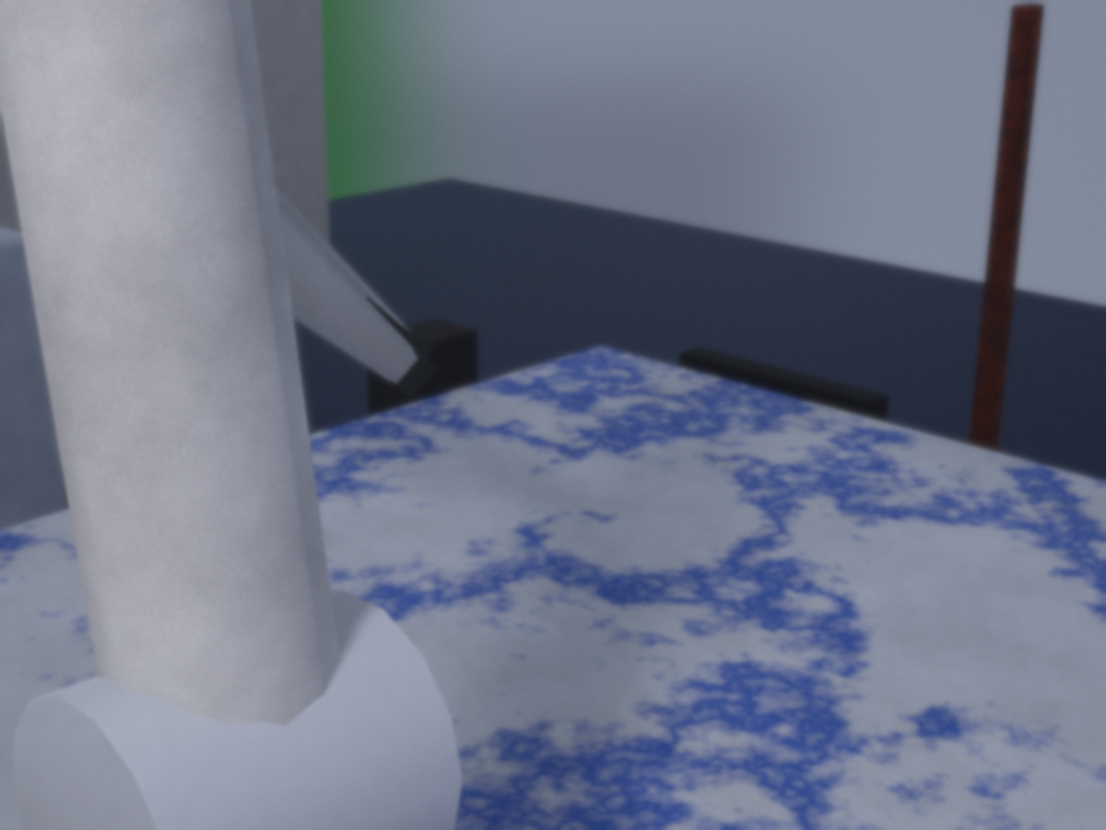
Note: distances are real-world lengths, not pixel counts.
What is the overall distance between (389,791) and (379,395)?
2270 millimetres

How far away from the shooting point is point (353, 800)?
429mm

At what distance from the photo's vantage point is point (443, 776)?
450mm

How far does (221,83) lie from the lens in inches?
15.46

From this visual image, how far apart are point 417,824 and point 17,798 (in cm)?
11.2

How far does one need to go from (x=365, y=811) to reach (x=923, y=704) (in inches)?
16.25

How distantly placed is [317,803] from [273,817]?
0.045 ft

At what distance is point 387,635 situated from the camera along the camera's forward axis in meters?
0.46

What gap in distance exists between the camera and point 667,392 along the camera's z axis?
1.22m

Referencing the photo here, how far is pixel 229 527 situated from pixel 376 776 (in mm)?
82

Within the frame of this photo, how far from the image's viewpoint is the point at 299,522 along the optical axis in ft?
1.38

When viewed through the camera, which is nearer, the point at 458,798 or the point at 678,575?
the point at 458,798

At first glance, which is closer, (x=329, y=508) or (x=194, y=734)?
(x=194, y=734)

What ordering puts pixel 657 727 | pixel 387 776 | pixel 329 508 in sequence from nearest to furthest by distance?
pixel 387 776 < pixel 657 727 < pixel 329 508

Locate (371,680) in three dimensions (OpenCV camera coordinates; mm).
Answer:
(-50, 73, 442)

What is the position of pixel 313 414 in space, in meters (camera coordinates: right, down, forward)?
(-0.555, -0.001, 3.748)

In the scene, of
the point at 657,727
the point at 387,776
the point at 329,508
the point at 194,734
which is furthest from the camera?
the point at 329,508

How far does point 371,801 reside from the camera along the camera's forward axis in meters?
0.43

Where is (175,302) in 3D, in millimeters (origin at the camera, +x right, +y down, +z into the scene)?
(-92, -27, 392)

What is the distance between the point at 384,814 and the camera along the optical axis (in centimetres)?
43.6

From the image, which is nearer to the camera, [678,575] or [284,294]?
[284,294]

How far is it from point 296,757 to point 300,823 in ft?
0.06

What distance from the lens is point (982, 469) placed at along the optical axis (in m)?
1.07
